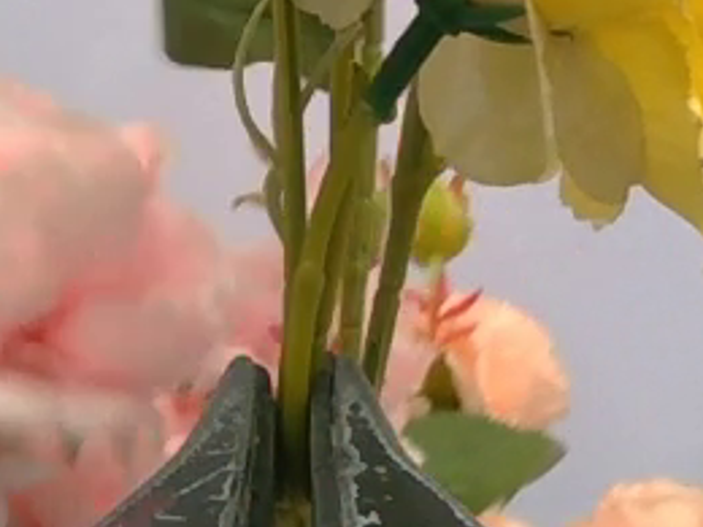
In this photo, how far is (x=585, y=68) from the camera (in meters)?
0.104

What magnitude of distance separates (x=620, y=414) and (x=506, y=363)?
0.708 feet

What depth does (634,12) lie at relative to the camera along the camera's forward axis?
0.097 m

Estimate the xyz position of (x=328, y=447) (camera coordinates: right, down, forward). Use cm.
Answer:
(-0.2, 1.7, 11.1)

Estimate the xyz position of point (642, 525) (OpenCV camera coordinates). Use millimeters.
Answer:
(70, 63, 286)

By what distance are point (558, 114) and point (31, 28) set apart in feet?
1.263

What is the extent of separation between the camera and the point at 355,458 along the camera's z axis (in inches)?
4.24

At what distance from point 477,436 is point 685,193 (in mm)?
231

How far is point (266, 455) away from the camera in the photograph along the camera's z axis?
111mm

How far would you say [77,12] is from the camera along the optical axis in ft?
1.501

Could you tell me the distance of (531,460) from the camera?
33.1cm

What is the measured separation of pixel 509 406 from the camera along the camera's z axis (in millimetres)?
353

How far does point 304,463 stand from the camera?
115 millimetres

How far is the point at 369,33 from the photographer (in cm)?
11.6

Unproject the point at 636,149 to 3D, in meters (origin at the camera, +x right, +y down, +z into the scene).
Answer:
(0.025, -0.010, 0.105)

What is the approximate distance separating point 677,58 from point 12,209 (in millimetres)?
104
